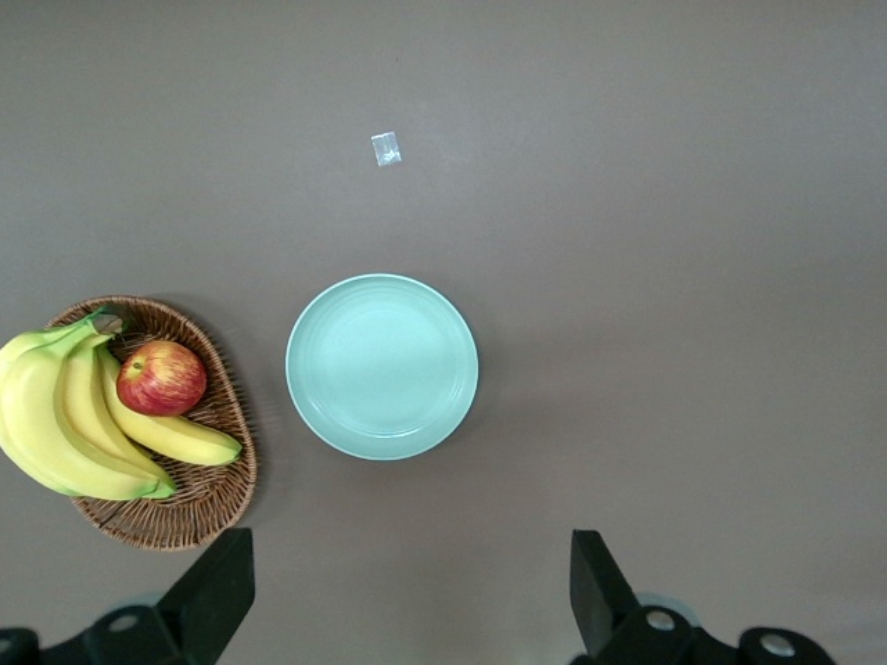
Prompt: If the image were rotated a full 360 degrees, which side would the red-yellow apple be on, left or right?
Response: left

Prompt: Which way, left or right, is the wrong direction to pan the camera to centre the red-yellow apple?
Response: right

